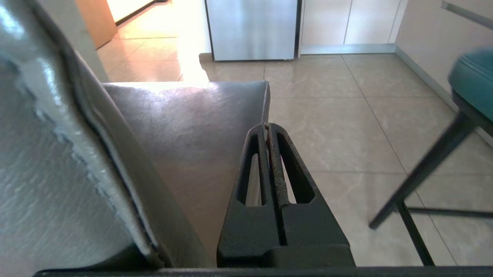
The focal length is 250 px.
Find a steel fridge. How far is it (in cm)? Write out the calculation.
Pixel: (252, 28)
Edge pixels: (208, 30), (297, 30)
Apparent span = 297 - 208 = 89 px
Actual span ≈ 63.7 cm
Distance = focal length × actual span / apparent span = 250 × 63.7 / 89 = 178.9 cm
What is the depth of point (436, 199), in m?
0.916
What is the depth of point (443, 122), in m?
1.259
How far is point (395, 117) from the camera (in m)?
1.307
